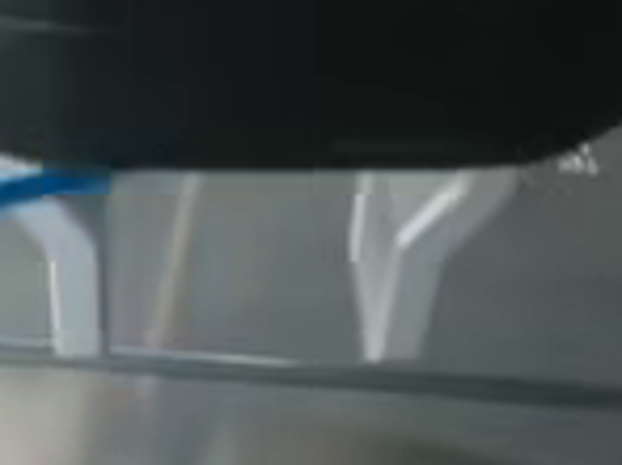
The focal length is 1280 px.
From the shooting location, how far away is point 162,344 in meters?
0.183

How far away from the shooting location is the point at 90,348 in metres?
0.175

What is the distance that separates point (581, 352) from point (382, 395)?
0.034 metres

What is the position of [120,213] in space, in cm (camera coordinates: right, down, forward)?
(-3.0, -0.3, 20.0)

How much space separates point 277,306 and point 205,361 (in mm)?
17

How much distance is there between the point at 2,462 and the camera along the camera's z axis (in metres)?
0.162

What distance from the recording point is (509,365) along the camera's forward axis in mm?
196

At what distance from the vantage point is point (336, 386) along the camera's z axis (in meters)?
0.185

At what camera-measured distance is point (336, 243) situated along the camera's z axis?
0.207 meters

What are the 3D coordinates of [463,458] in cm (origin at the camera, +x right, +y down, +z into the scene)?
(2.1, 3.1, 18.1)

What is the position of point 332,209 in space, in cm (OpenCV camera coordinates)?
(0.3, -0.4, 21.2)

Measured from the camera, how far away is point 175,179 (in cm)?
20.7

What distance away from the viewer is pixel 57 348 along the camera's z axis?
0.177 m

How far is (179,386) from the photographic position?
0.178m
